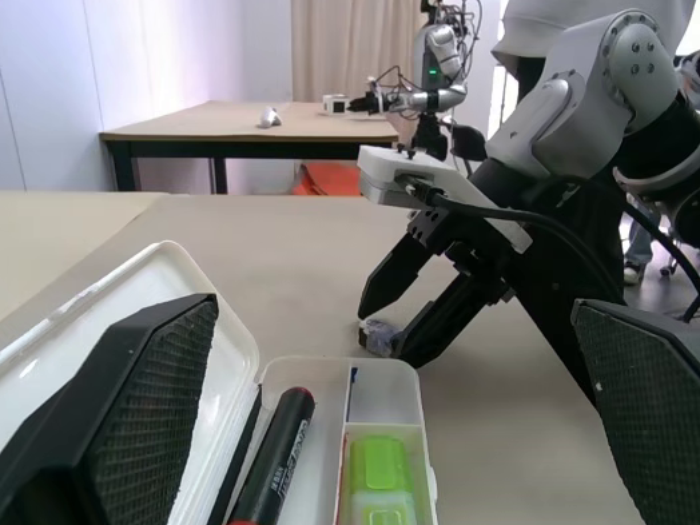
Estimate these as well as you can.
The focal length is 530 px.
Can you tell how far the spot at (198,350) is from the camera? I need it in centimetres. 9.4 cm.
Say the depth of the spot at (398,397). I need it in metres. 0.276 m.
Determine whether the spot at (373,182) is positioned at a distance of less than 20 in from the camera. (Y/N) Y.
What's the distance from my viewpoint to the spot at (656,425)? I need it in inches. 2.9 in.
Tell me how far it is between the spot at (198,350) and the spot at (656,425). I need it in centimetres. 7.5 cm.
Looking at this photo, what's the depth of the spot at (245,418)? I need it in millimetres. 253 mm.
